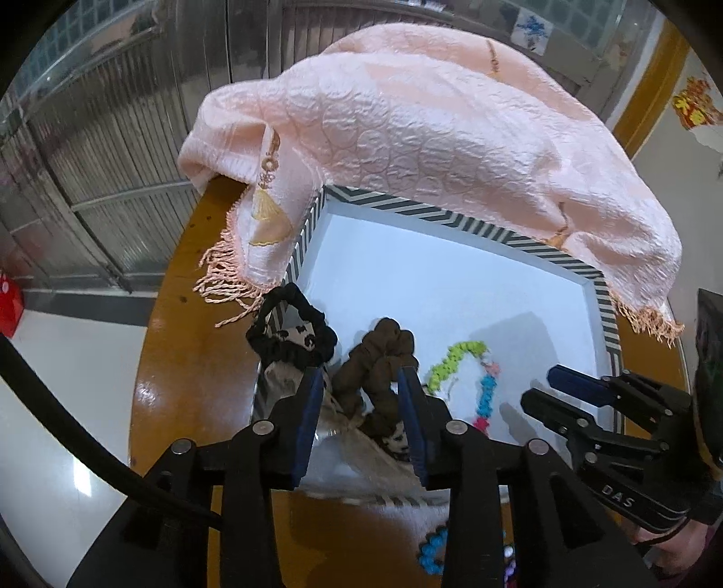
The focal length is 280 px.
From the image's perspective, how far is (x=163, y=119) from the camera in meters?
0.39

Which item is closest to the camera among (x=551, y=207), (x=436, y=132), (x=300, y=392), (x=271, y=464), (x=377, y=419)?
(x=271, y=464)

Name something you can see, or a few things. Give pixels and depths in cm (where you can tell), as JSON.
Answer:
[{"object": "table", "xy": [194, 362], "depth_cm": 18.4}, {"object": "bright beaded bracelet", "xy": [470, 376]}, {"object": "brown scrunchie", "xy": [382, 362], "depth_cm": 17.5}, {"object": "black scrunchie", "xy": [294, 329], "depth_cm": 17.3}, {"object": "pink fringed cloth", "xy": [429, 135], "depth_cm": 19.1}]

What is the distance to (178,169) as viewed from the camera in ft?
1.71

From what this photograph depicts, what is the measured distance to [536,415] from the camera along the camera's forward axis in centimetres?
14.1

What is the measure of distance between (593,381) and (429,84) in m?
0.28

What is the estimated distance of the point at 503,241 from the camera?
24.1 centimetres

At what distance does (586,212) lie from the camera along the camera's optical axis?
0.25m

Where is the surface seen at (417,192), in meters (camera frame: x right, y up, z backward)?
(0.054, 0.108, -0.253)

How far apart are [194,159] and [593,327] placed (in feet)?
1.48

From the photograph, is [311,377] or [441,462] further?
[311,377]

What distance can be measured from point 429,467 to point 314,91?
0.25 metres

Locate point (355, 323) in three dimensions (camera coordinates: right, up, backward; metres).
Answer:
(-0.005, -0.015, -0.209)

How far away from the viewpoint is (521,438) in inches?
7.26

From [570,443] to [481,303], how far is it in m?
0.15

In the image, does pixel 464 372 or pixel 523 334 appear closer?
pixel 464 372

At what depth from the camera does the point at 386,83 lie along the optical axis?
18.4 centimetres

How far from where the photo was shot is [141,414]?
156mm
